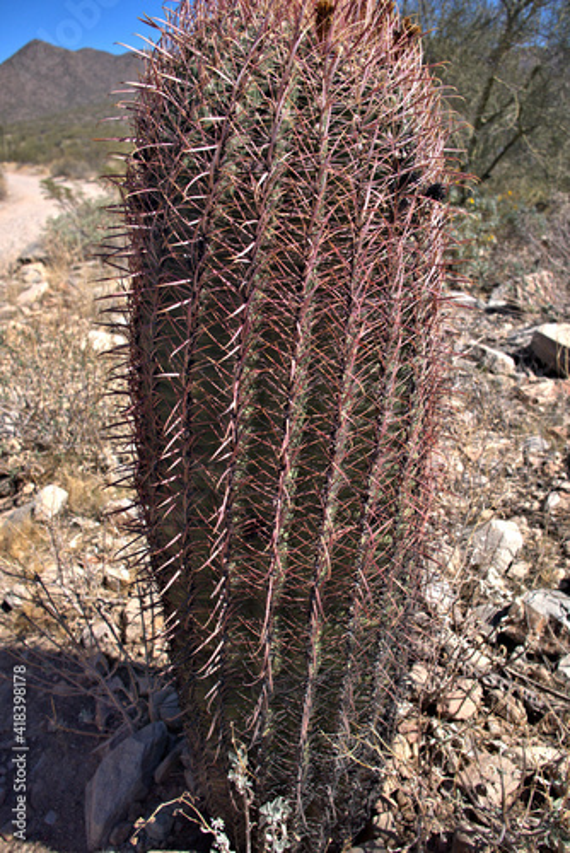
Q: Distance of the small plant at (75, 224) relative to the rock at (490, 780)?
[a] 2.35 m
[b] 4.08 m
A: [b]
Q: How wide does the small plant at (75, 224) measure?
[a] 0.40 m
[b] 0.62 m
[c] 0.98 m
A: [a]
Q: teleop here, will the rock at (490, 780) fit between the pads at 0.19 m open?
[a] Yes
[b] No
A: [a]
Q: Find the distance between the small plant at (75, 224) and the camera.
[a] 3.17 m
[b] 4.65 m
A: [b]
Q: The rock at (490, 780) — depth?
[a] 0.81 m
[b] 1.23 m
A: [b]
